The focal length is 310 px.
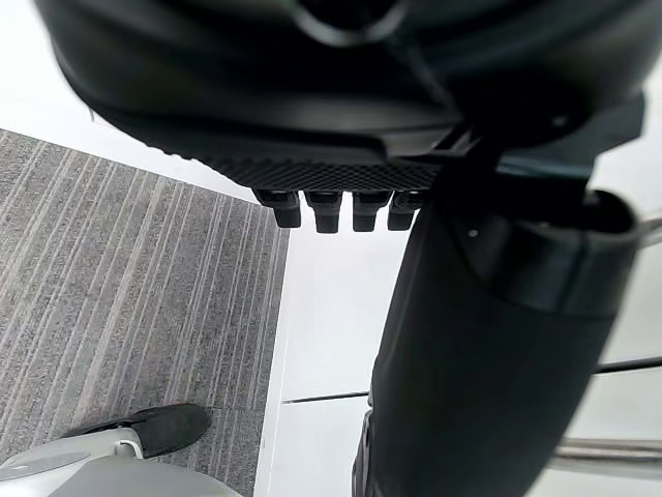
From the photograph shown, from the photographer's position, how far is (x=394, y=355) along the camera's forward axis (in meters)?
0.06

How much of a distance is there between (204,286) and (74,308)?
0.627ft

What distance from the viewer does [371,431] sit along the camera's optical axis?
0.234 ft

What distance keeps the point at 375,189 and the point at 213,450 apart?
0.58m

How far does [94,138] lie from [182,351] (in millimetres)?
420

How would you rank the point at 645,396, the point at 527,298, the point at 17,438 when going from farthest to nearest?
the point at 17,438 → the point at 645,396 → the point at 527,298

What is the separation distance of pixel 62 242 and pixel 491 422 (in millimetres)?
680

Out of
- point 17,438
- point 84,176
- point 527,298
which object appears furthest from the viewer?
point 84,176

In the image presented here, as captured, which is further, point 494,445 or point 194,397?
point 194,397

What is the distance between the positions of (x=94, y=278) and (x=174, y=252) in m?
0.13

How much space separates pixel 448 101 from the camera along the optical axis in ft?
0.15

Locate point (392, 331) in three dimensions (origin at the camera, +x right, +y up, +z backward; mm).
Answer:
(10, -15, -66)

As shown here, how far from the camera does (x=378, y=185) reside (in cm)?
7.3

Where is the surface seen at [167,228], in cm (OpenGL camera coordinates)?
(-34.3, 6.9, -60.3)

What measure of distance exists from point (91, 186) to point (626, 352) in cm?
74.7

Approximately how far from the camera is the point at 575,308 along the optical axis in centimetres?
4.5

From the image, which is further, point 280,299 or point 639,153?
point 280,299

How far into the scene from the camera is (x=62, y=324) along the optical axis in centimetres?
47.7

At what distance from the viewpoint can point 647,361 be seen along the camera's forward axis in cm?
10.9

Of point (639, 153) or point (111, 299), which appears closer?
point (639, 153)

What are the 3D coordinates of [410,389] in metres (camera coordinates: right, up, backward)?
(0.013, -0.025, -0.061)

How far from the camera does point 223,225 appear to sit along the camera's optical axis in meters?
0.66

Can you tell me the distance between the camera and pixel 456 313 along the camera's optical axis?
0.05 meters
